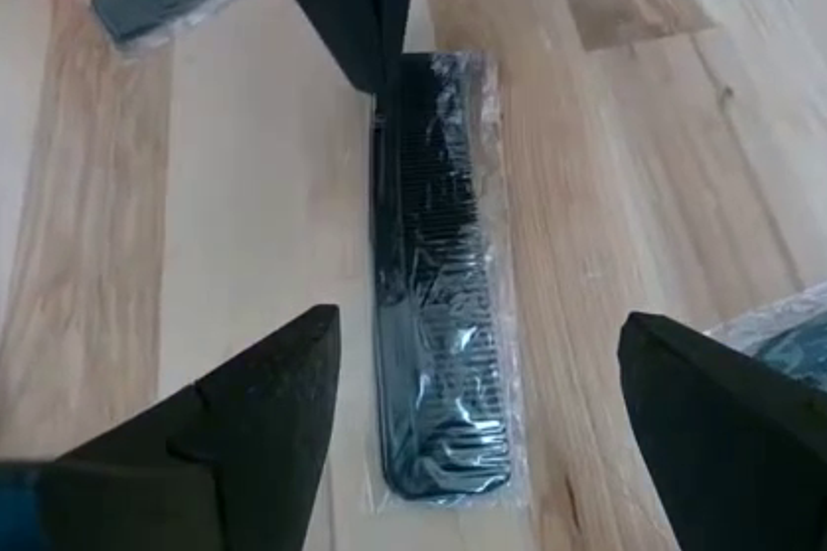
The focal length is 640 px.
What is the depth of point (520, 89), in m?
0.192
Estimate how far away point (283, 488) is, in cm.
7.7
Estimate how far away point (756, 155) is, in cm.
17.3
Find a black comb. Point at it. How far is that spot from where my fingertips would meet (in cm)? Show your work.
Where the fingertips would meet: pixel (480, 330), depth ≈ 10.9 cm
Black comb: pixel (443, 395), depth ≈ 15.4 cm
Ahead = object depth - fingertip depth = 15.4 - 10.9 = 4.5 cm
Right of the fingertips ≈ -0.5 cm
Down from the fingertips ≈ 2.3 cm
Straight-line distance = √(ahead² + right² + down²) = √(4.5² + (-0.5)² + 2.3²) = 5.1 cm
